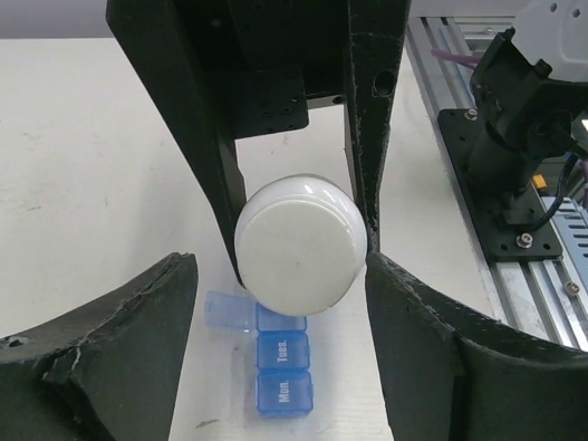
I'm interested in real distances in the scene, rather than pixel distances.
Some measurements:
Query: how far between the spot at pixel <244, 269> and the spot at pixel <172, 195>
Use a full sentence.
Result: The real-world distance between the spot at pixel <244, 269> and the spot at pixel <172, 195> is approximately 12.0 inches.
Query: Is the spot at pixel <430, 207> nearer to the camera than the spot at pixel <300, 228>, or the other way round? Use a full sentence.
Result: Between the spot at pixel <300, 228> and the spot at pixel <430, 207>, the one more in the foreground is the spot at pixel <300, 228>.
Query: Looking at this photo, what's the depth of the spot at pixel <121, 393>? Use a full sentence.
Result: The camera sees the spot at pixel <121, 393> at a depth of 3.4 inches.
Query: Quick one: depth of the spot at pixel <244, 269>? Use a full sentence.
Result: The camera is separated from the spot at pixel <244, 269> by 5.7 inches.
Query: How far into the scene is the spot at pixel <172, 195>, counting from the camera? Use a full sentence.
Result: From the lens, the spot at pixel <172, 195> is about 16.8 inches away.
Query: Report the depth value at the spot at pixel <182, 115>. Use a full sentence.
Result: The spot at pixel <182, 115> has a depth from the camera of 6.4 inches.
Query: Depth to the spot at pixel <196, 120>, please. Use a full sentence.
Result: From the lens, the spot at pixel <196, 120> is about 6.4 inches away.
